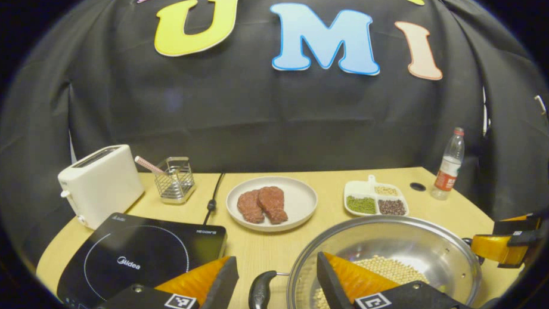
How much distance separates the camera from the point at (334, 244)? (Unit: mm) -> 235 mm or so.
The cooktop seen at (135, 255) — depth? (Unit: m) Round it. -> The cooktop seen at (135, 255) sits about 0.20 m away.
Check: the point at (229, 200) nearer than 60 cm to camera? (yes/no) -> Yes
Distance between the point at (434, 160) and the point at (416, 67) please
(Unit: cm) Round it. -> It comes to 46 cm.
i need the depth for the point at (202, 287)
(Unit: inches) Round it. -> Approximately 3 in.
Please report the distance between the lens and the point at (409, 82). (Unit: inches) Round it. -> About 21 in from the camera.
